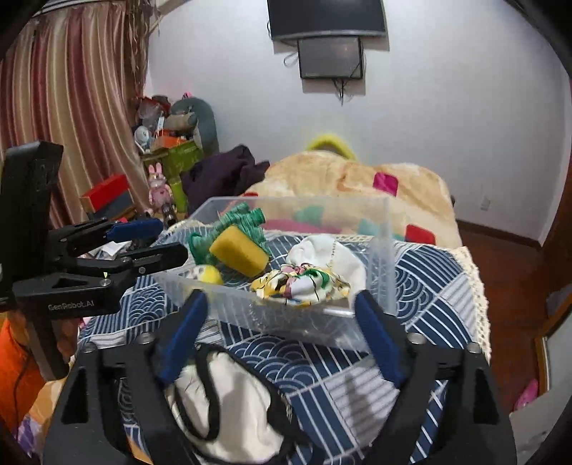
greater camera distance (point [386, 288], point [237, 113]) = point [237, 113]
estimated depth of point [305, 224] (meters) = 0.307
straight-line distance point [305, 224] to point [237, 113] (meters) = 1.566
